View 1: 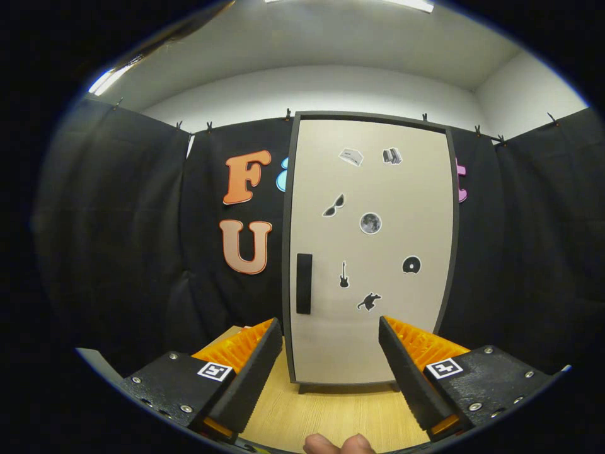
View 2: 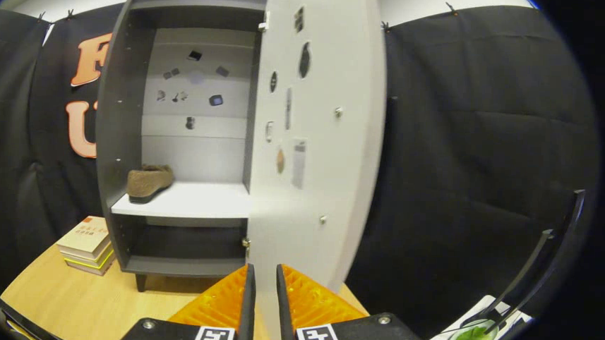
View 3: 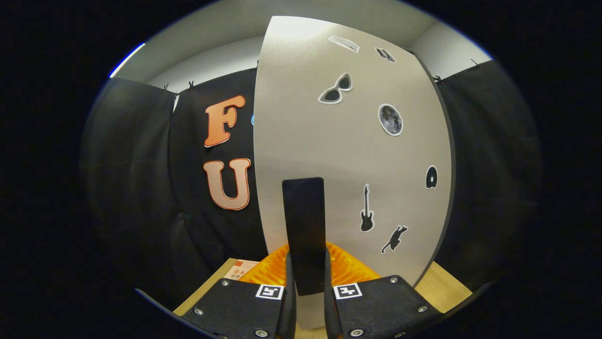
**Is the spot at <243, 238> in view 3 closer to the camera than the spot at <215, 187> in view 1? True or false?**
true

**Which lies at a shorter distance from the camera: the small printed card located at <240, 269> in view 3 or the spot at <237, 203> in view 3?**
small printed card located at <240, 269> in view 3

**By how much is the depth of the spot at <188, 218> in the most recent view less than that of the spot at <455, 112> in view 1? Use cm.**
24.4

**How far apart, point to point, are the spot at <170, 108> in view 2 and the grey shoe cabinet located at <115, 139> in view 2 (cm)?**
26.0

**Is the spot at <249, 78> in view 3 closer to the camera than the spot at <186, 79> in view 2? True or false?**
false

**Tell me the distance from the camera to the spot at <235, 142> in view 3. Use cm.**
73.3

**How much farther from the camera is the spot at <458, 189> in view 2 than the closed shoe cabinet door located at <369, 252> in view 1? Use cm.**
42.7

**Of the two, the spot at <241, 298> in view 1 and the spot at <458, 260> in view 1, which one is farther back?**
spot at <241, 298> in view 1

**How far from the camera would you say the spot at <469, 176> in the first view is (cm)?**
79.3

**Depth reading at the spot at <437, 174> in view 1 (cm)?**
35.7

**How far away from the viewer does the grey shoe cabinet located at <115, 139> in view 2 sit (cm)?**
40.2

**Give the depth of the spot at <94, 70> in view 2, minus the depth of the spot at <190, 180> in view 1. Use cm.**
-45.6

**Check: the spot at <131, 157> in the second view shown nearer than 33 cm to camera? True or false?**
false

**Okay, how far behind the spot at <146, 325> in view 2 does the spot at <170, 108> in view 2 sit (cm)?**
56.6

